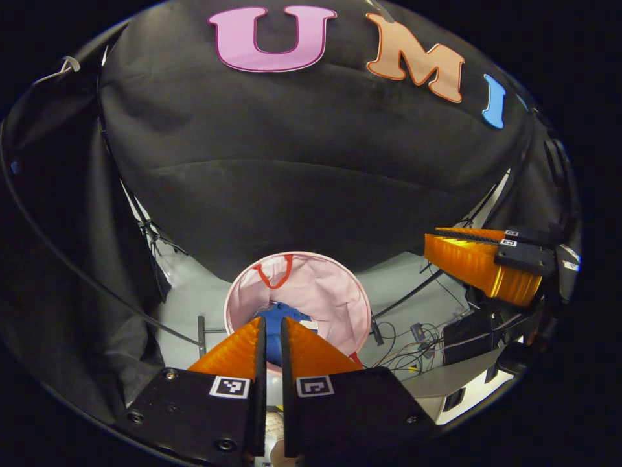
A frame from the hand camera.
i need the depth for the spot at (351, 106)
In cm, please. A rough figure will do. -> 38 centimetres
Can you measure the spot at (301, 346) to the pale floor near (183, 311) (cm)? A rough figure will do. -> 100 centimetres
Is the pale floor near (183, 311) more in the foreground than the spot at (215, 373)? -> no
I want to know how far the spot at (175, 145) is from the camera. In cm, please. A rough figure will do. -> 39 centimetres
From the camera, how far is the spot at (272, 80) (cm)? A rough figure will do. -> 31 centimetres
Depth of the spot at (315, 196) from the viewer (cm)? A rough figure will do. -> 54 centimetres
